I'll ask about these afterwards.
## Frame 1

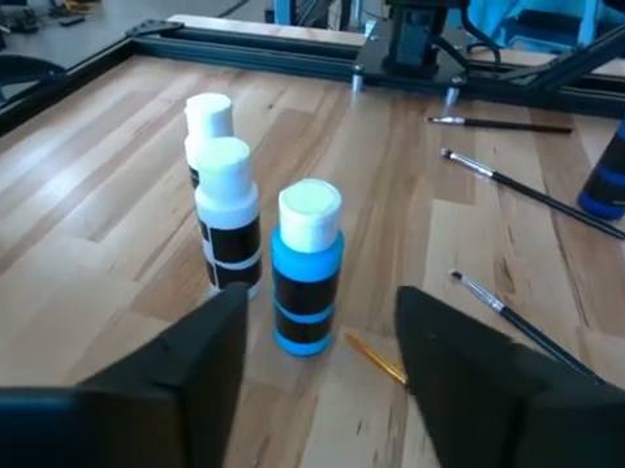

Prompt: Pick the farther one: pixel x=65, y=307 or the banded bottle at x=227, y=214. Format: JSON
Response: {"value": "pixel x=65, y=307"}

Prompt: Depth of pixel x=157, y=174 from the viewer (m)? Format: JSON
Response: {"value_m": 0.358}

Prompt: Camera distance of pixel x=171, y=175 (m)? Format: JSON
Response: {"value_m": 0.357}

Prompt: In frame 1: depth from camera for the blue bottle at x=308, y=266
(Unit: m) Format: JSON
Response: {"value_m": 0.186}

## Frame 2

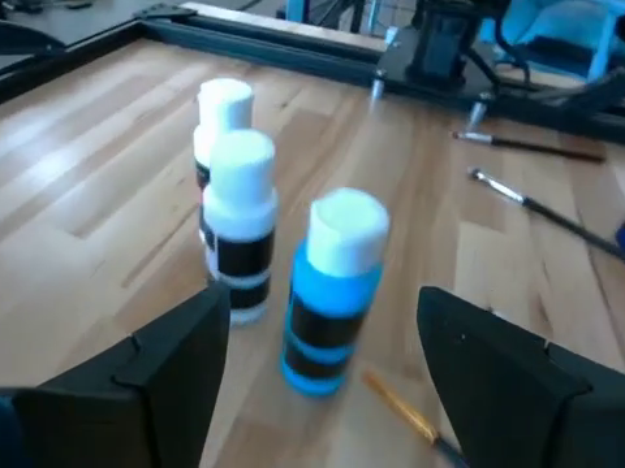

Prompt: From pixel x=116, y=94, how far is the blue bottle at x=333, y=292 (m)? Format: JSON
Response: {"value_m": 0.361}

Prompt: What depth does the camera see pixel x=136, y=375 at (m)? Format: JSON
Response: {"value_m": 0.060}

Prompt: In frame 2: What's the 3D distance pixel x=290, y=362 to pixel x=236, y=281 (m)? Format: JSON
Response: {"value_m": 0.045}

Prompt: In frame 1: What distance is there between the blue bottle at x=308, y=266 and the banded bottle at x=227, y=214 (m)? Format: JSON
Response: {"value_m": 0.054}

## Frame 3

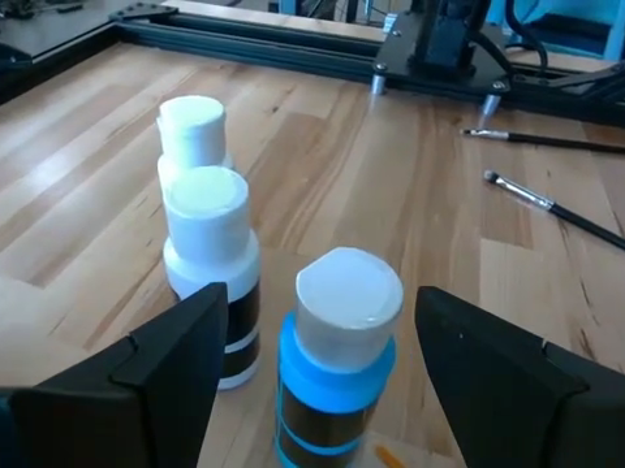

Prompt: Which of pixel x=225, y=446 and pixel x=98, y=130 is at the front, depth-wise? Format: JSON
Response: {"value": "pixel x=225, y=446"}

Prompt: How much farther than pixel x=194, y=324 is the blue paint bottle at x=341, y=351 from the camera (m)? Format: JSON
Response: {"value_m": 0.026}

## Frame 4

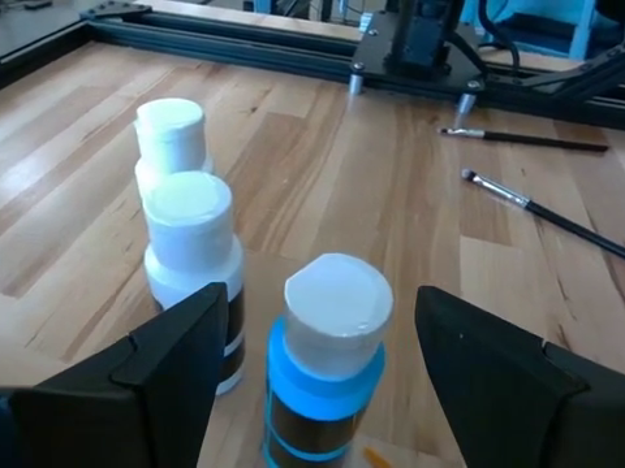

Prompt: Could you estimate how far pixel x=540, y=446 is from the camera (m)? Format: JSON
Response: {"value_m": 0.064}

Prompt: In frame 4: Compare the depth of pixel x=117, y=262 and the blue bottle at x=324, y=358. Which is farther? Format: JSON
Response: {"value": "pixel x=117, y=262"}

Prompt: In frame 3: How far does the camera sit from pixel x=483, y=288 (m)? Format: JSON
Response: {"value_m": 0.243}

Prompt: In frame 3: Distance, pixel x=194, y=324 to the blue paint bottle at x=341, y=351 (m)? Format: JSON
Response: {"value_m": 0.041}

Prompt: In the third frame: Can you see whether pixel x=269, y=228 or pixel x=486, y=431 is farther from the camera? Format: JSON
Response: {"value": "pixel x=269, y=228"}

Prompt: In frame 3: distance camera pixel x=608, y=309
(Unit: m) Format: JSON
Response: {"value_m": 0.238}

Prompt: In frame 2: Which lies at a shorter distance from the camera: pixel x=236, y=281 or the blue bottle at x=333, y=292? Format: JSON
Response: {"value": "blue bottle at x=333, y=292"}

